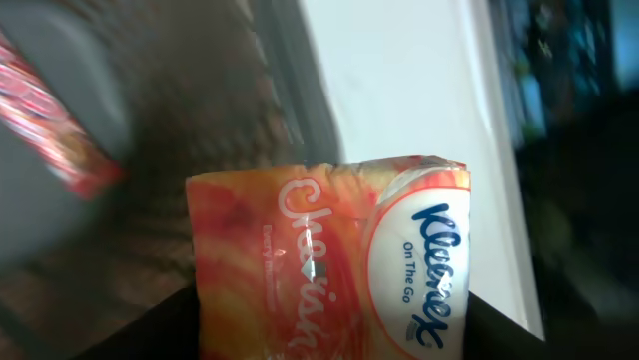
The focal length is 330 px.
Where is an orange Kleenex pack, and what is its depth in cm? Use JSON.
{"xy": [329, 249], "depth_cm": 7.7}
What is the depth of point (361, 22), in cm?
50.6
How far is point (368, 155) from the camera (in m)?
0.587
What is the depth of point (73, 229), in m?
0.316
